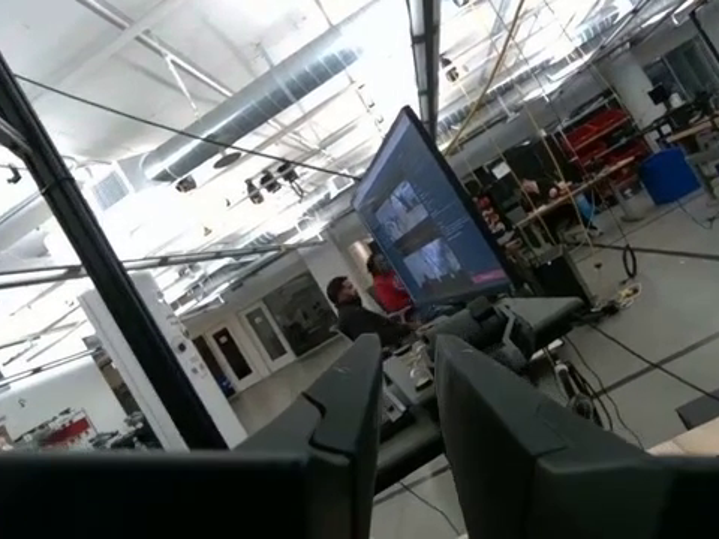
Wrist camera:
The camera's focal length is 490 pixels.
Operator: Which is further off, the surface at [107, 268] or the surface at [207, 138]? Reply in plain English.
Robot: That's the surface at [207, 138].
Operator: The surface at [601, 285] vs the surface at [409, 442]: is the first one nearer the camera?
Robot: no
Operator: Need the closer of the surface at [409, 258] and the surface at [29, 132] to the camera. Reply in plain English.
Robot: Going with the surface at [29, 132].
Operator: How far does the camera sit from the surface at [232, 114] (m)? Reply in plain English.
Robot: Somewhere near 3.50 m.
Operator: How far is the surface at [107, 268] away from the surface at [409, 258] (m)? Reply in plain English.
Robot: I get 0.87 m.
